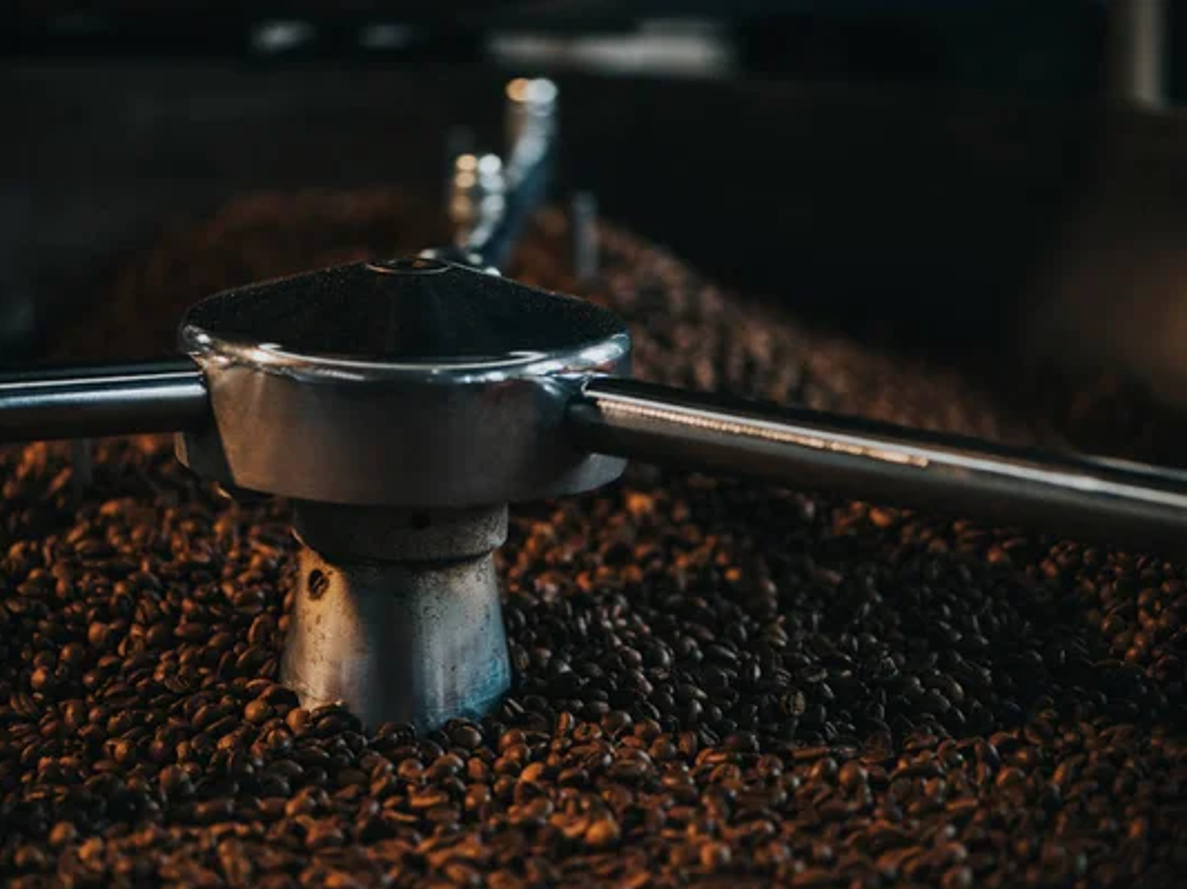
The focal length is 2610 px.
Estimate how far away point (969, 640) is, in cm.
89.4
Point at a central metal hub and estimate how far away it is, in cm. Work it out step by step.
Location: (397, 460)
Opposite edges: (397, 264), (401, 718)
Apparent size = √((401 - 397)² + (718 - 264)²) = 454 px
Physical size ≈ 14.0 cm
Distance from the camera = focal length × physical size / apparent size = 2610 × 14.0 / 454 = 80.5 cm
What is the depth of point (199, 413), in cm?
80.4
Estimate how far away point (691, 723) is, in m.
0.839
